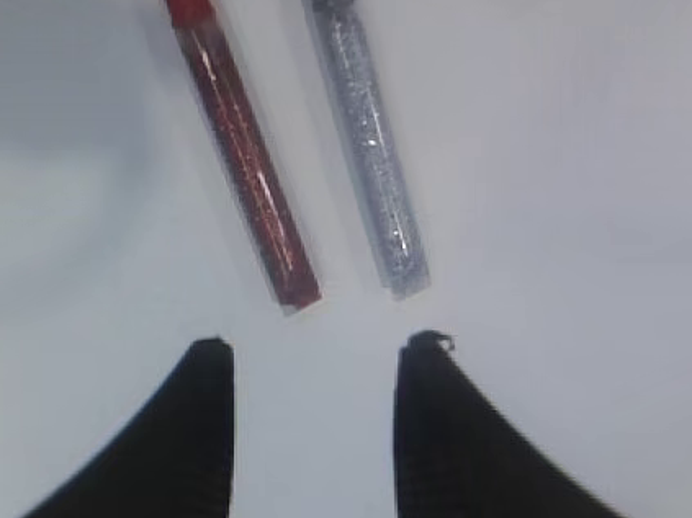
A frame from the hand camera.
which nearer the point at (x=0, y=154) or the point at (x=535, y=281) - the point at (x=0, y=154)
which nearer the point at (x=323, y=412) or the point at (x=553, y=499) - the point at (x=553, y=499)
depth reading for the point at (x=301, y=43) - 25.0 centimetres
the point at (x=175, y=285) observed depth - 26.2 centimetres
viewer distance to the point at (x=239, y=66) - 24.8 centimetres
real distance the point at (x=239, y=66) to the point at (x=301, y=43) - 2.1 centimetres
